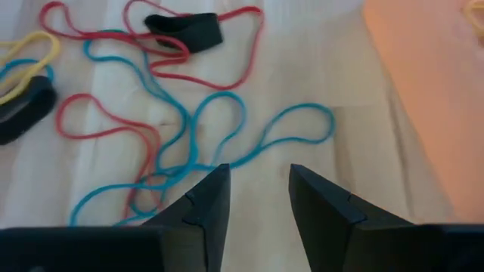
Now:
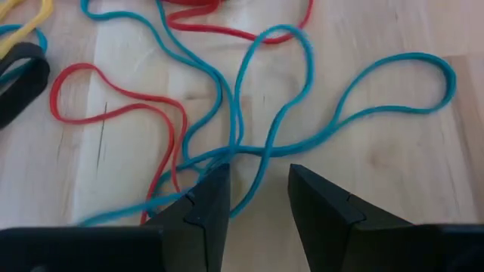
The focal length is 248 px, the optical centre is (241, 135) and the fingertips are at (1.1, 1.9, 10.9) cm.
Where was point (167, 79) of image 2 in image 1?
[147, 110]
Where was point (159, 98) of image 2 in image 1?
[140, 123]
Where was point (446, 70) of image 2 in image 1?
[331, 115]
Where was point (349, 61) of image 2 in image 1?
[271, 104]
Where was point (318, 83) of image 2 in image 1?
[250, 119]
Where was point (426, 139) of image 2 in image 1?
[315, 161]
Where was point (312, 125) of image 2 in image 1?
[245, 148]
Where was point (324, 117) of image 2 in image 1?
[252, 143]
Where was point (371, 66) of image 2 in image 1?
[286, 109]
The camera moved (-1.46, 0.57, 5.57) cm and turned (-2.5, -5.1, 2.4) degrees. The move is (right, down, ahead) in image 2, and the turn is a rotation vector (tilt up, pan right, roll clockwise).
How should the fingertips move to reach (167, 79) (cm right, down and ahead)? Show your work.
Match in image 1: (147, 110)
Lens distortion: small
With the camera's turn undone = (147, 110) rotated by (2.5, 5.1, -2.4) degrees = (170, 103)
Disparity in y = 103 - 79 = 24 px
Pixels from centre = 103 - 135 = -32 px
Depth = (focal length * move down - pixels from centre * move ahead) / disparity = (248 * 0.57 - (-32) * 5.57) / 24 = (141.36 - (-178.24)) / 24 = 319.6 / 24 = 13.3 cm
Right of the camera = (x - centre x) * depth / focal length = (167 - 241) * 13.3 / 248 = -4.0 cm
Down from the camera = (y - centre y) * depth / focal length = (79 - 135) * 13.3 / 248 = -3.0 cm
From the fingertips = (right, down, depth) - fingertips = (-4.0, -3.0, 13.3) - (1.1, 1.9, 10.9) = (-5.1, -4.9, 2.4) cm
Between the fingers? no
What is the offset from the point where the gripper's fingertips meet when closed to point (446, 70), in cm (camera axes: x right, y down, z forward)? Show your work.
Match in image 1: (331, 115)
Lens distortion: small
With the camera's turn undone = (331, 115) rotated by (2.5, 5.1, -2.4) degrees = (356, 99)
Disparity in x = 356 - 446 = -90 px
Pixels from centre = 356 - 241 = 115 px
Depth = (focal length * move right - pixels from centre * move ahead) / disparity = (248 * (-1.46) - 115 * 5.57) / (-90) = (-362.08 - 640.55) / (-90) = -1002.63 / (-90) = 11.1 cm
Right of the camera = (x - centre x) * depth / focal length = (446 - 241) * 11.1 / 248 = 9.2 cm
Down from the camera = (y - centre y) * depth / focal length = (70 - 135) * 11.1 / 248 = -2.9 cm
From the fingertips = (right, down, depth) - fingertips = (9.2, -2.9, 11.1) - (1.1, 1.9, 10.9) = (8.1, -4.8, 0.2) cm
Between the fingers? no
